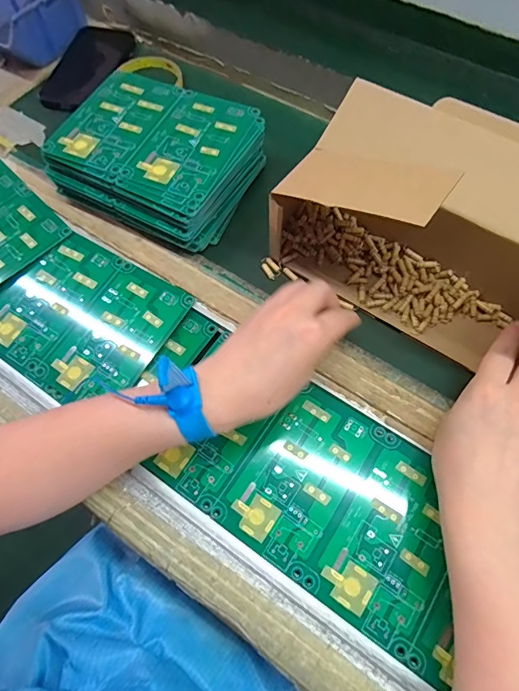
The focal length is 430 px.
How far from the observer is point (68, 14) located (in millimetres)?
532

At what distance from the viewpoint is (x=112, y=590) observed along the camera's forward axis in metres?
0.435

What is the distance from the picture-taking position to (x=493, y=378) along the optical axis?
0.306m

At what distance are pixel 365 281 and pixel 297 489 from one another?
19.3 cm

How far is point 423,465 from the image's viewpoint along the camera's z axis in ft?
1.121

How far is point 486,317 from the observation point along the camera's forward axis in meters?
0.373

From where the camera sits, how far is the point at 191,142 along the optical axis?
40.4cm

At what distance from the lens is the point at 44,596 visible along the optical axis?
43.7cm

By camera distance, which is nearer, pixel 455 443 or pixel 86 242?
pixel 455 443

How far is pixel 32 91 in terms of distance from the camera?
53.0 centimetres

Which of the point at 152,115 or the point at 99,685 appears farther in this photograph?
the point at 152,115

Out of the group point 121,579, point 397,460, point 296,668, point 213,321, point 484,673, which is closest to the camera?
point 484,673

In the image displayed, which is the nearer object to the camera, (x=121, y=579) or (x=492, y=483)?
(x=492, y=483)

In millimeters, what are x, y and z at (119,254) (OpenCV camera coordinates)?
(-138, -90, 425)

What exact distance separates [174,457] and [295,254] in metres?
0.215

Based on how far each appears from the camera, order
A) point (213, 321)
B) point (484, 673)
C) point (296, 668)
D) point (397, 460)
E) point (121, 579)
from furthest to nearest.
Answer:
1. point (121, 579)
2. point (213, 321)
3. point (397, 460)
4. point (296, 668)
5. point (484, 673)

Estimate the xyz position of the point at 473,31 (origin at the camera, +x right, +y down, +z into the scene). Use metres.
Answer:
(0.737, -1.080, 1.478)

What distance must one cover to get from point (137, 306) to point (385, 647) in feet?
1.102

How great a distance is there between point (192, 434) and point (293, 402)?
104 mm

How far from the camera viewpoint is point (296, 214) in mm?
398

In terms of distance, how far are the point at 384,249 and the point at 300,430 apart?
181 mm

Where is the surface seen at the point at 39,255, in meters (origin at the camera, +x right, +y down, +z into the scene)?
(-0.219, -0.089, 0.430)

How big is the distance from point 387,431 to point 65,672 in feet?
1.136
